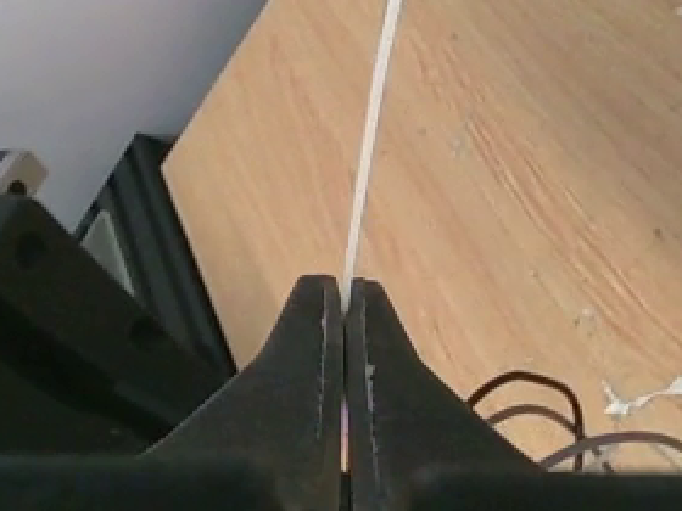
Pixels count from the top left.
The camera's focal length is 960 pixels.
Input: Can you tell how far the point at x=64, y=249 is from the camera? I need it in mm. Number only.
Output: 209
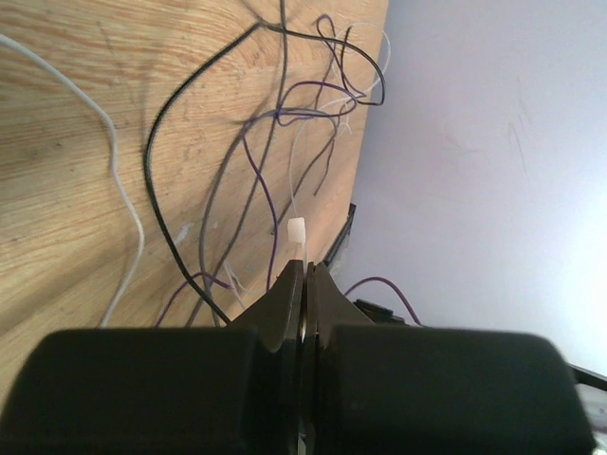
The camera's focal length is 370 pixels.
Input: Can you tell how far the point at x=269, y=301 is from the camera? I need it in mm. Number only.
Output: 98
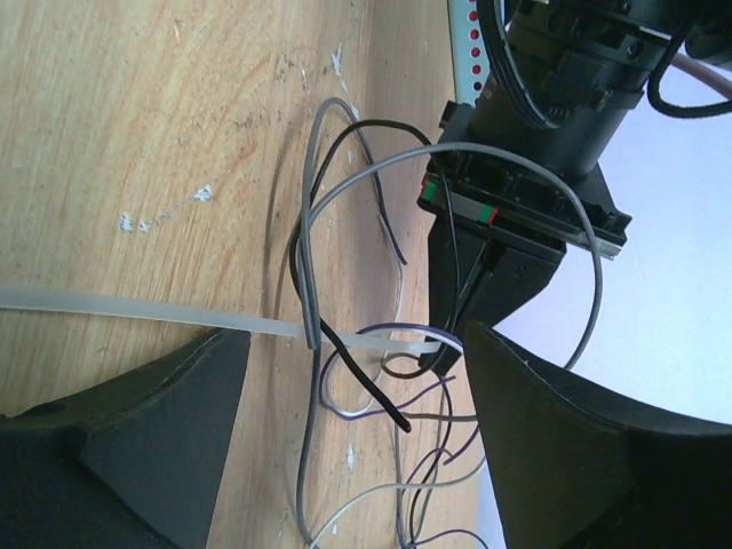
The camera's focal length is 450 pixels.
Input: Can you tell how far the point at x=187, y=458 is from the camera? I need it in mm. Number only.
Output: 100
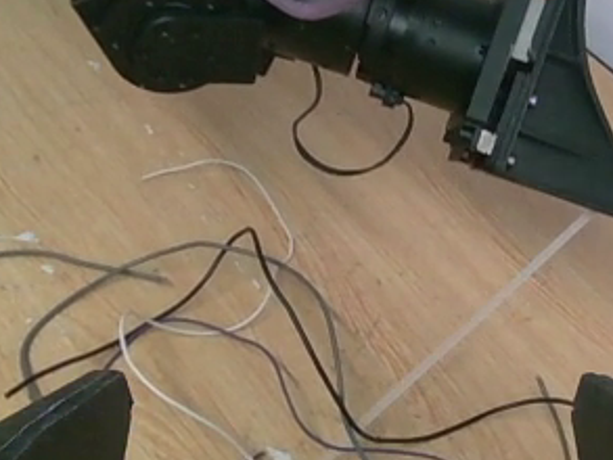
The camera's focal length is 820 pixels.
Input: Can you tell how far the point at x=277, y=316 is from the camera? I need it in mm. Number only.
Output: 453
